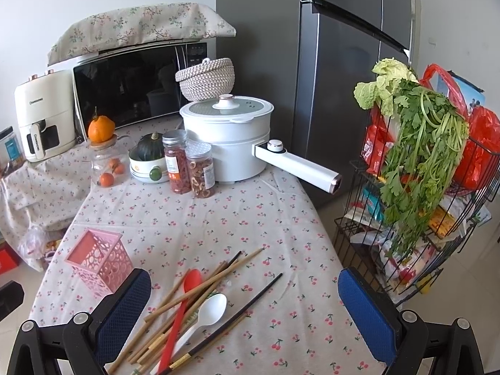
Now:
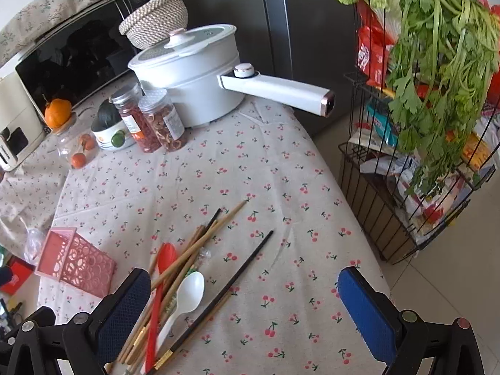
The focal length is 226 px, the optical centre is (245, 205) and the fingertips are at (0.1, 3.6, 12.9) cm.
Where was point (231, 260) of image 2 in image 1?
[247, 290]
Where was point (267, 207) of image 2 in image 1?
[279, 256]
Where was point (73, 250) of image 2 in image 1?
[113, 253]
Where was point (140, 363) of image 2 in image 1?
[152, 365]
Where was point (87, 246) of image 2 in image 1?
[123, 254]
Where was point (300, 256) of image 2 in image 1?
[302, 294]
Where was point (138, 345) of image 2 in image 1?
[153, 348]
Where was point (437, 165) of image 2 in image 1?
[410, 233]
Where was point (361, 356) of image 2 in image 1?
[348, 369]
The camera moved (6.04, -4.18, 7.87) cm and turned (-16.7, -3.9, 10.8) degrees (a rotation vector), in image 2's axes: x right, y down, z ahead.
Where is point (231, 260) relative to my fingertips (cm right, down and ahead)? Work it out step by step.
In image 1: (247, 290)
Lens distortion: too large to triangulate
Depth by eye ≈ 28.0 cm
Right of the camera = (x − centre x) × depth / focal length = (231 − 245) × 28.0 / 226 = -1.7 cm
Down from the camera = (y − centre y) × depth / focal length = (260 − 205) × 28.0 / 226 = 6.8 cm
Offset = (right, down, depth) − fingertips = (-1.7, 6.8, 28.0) − (0.1, 3.6, 12.9) = (-1.8, 3.2, 15.1) cm
Between the fingers? no
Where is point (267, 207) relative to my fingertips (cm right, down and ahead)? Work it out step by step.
In image 1: (279, 256)
Lens distortion: small
With the camera's turn undone = (279, 256) rotated by (16.7, 3.9, -10.8) degrees = (297, 181)
Disparity in x = 297 − 267 = 30 px
Pixels from centre = 297 − 245 = 52 px
Depth = (focal length × move right − pixels from centre × move ahead) / disparity = (226 × 6.04 − 52 × 7.87) / 30 = (1365.04 − 409.24) / 30 = 955.8 / 30 = 31.9 cm
Right of the camera = (x − centre x) × depth / focal length = (267 − 245) × 31.9 / 226 = 3.1 cm
Down from the camera = (y − centre y) × depth / focal length = (207 − 205) × 31.9 / 226 = 0.3 cm
Offset = (right, down, depth) − fingertips = (3.1, 0.3, 31.9) − (0.1, 3.6, 12.9) = (3.0, -3.3, 19.0) cm
Between the fingers? no
